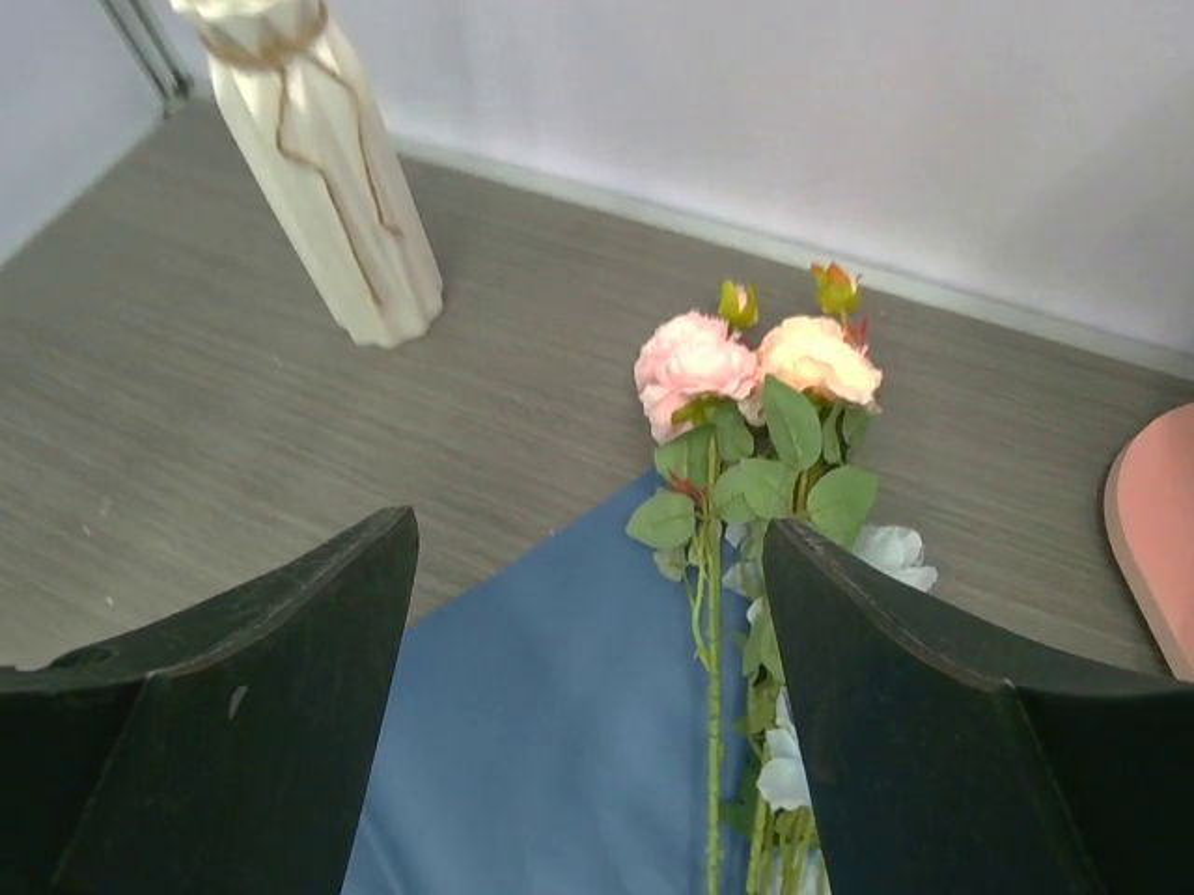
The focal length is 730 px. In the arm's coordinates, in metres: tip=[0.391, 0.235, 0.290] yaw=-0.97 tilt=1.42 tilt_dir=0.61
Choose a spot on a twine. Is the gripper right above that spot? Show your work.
Twine: pixel (280, 51)
Spot straight below the gripper: (622, 752)
Offset right in the picture ≈ -0.152 m
Offset up in the picture ≈ 0.273 m
Picture right, in the arm's axes = (cos(yaw), sin(yaw)) = (cos(-0.97), sin(-0.97)) = (0.565, -0.825)
Picture up, in the arm's axes = (-sin(yaw), cos(yaw)) = (0.825, 0.565)
Move = offset right × picture right + offset up × picture up = -0.152 × (0.565, -0.825) + 0.273 × (0.825, 0.565) = (0.139, 0.280) m
Goal = tip + move = (0.391, 0.235) + (0.139, 0.280) = (0.530, 0.515) m
Length of the move = √(0.139² + 0.280²) = 0.313 m
Lined up (within 0.02 m)? 0.313 ≥ 0.02, so no
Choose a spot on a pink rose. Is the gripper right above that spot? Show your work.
Pink rose: pixel (691, 362)
Spot straight below the gripper: (622, 752)
Offset right in the picture ≈ 0.042 m
Offset up in the picture ≈ 0.194 m
Picture right, in the arm's axes = (cos(yaw), sin(yaw)) = (cos(-0.97), sin(-0.97)) = (0.565, -0.825)
Picture up, in the arm's axes = (-sin(yaw), cos(yaw)) = (0.825, 0.565)
Move = offset right × picture right + offset up × picture up = 0.042 × (0.565, -0.825) + 0.194 × (0.825, 0.565) = (0.184, 0.075) m
Goal = tip + move = (0.391, 0.235) + (0.184, 0.075) = (0.575, 0.310) m
Length of the move = √(0.184² + 0.075²) = 0.199 m
Lined up (within 0.02 m)? 0.199 ≥ 0.02, so no
